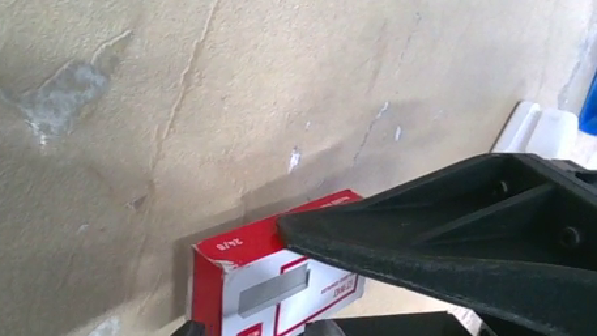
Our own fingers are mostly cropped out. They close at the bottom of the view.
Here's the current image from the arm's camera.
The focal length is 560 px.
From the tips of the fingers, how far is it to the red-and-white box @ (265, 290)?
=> 14 millimetres
